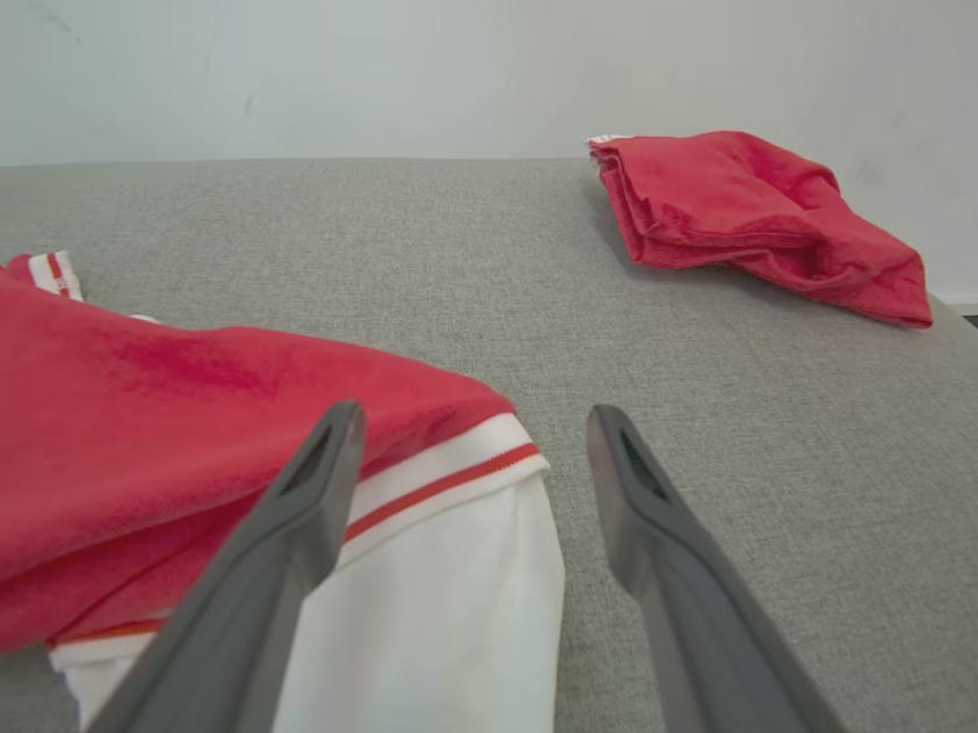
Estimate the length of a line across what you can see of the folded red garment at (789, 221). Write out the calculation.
Real span ≈ 15.8 cm
Opposite edges: (600, 177), (917, 251)
Span in pixels = √((917 − 600)² + (251 − 177)²) = 326 px
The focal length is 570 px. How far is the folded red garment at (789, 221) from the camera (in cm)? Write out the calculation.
Distance = focal length × real span ÷ span in pixels = 570 × 15.8 ÷ 326 = 27.6 cm
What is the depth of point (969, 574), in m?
0.174
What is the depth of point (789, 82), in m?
0.621
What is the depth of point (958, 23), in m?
0.600
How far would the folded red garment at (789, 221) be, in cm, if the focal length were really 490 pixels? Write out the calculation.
Distance = focal length × real span ÷ span in pixels = 490 × 15.8 ÷ 326 = 23.7 cm
